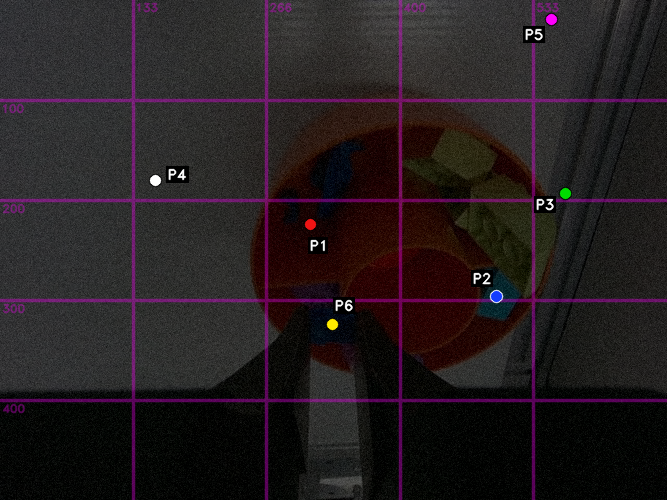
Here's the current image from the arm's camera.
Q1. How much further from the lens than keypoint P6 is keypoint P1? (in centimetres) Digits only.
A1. 11.9

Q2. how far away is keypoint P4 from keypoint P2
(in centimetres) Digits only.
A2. 22.5

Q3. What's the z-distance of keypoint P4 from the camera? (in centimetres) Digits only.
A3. 27.2

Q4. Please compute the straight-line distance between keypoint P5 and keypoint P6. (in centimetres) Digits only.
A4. 21.9

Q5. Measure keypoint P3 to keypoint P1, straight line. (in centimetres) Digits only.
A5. 20.0

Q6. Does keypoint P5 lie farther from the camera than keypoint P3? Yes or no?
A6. no

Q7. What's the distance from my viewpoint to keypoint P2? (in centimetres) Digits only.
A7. 21.5

